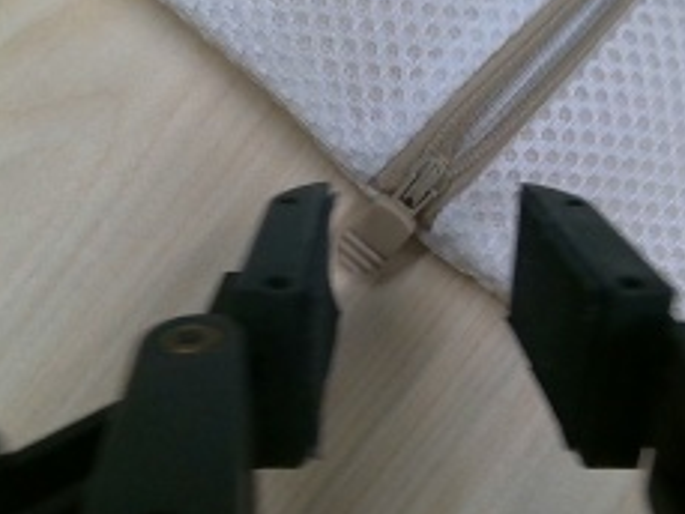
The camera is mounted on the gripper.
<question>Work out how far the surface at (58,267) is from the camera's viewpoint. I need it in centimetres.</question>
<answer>12.8cm from the camera.</answer>
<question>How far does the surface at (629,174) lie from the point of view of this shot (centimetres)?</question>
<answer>Roughly 11.4cm.</answer>
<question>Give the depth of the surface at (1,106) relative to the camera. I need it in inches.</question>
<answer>Approximately 5.2in.</answer>
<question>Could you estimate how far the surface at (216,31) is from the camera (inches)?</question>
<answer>That's 5.2in.</answer>
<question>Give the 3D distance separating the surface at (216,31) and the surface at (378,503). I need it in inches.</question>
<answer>They're about 3.9in apart.</answer>
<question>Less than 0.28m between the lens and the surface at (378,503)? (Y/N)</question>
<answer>Y</answer>
